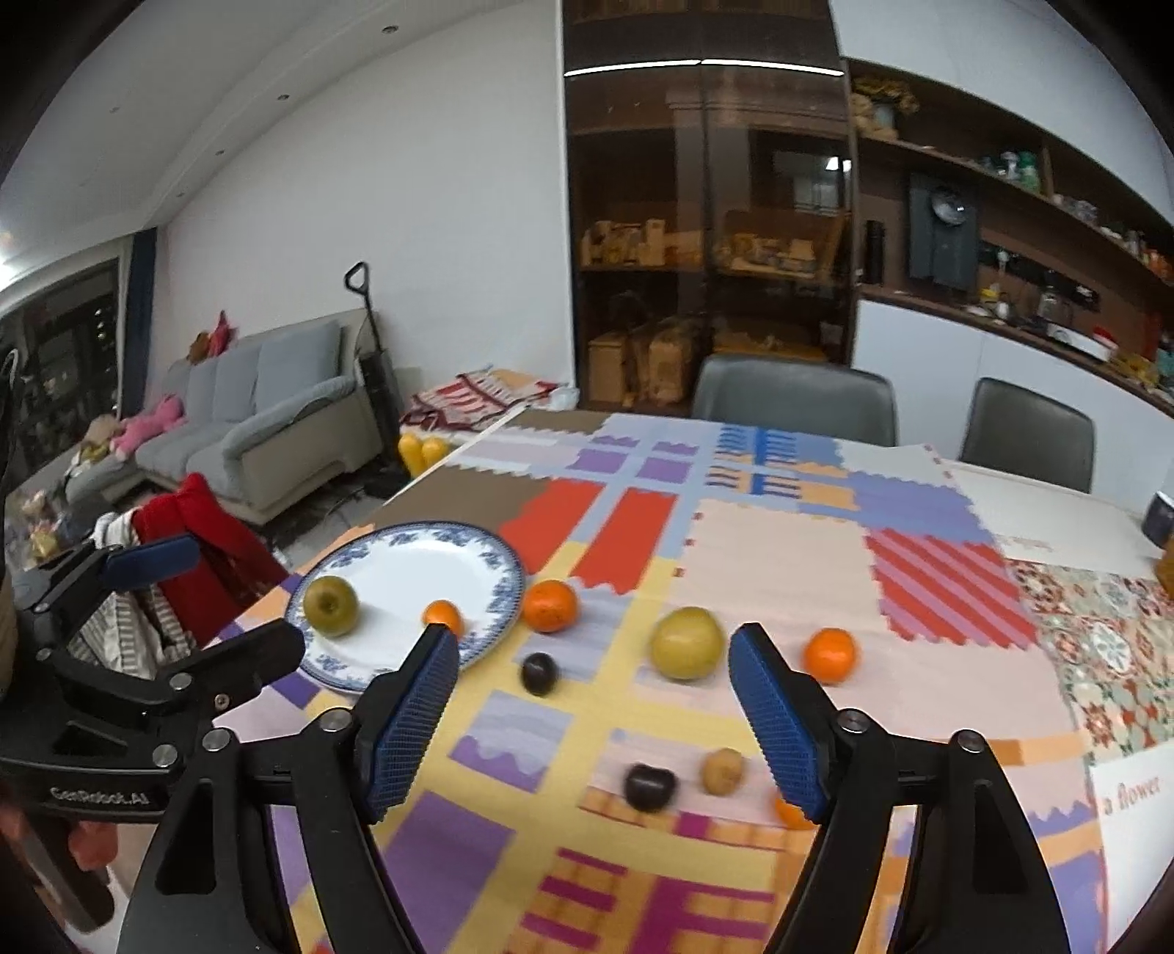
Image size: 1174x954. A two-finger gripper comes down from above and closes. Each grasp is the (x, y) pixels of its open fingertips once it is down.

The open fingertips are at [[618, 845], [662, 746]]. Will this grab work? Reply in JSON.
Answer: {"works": true}

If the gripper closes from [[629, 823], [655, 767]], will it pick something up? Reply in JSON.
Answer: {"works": true}

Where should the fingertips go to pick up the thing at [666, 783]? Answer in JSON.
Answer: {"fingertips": [[635, 829], [657, 763]]}

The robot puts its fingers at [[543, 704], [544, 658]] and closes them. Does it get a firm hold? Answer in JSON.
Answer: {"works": true}

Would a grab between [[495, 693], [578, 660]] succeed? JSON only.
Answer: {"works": true}

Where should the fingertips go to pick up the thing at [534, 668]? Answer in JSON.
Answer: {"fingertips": [[506, 686], [574, 675]]}

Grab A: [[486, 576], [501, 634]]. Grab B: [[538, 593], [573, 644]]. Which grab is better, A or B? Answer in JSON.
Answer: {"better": "B", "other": "misses"}

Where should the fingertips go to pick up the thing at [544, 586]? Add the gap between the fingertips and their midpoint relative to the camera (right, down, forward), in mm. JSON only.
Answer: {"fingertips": [[509, 616], [594, 620]], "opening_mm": 65, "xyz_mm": [-32, 84, 330]}

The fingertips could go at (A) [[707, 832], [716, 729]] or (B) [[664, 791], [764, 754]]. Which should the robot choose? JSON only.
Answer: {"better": "A", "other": "blocked"}

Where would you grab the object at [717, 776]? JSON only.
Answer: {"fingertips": [[683, 765], [755, 790]]}

